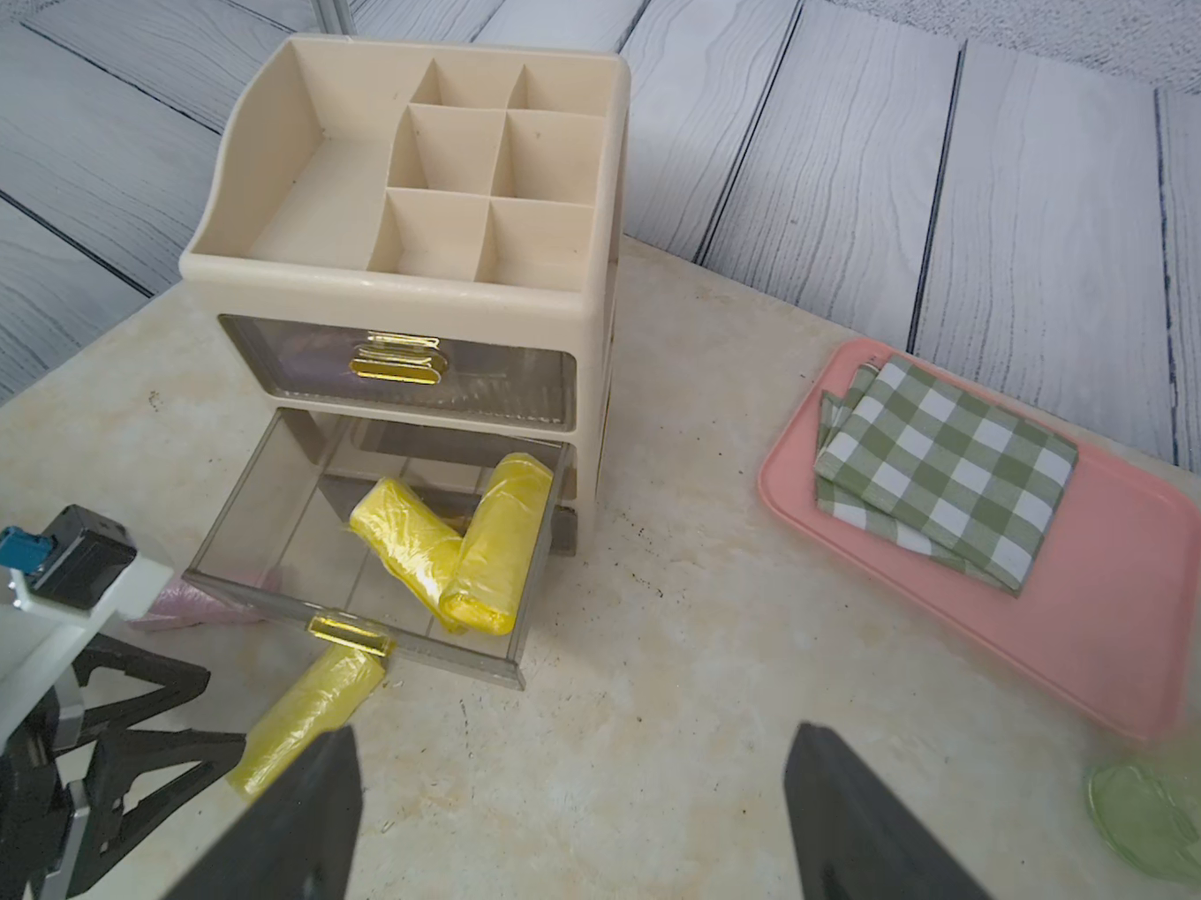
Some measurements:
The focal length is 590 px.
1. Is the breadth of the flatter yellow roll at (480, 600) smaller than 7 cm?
Yep.
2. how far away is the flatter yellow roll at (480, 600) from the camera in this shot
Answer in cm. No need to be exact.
31
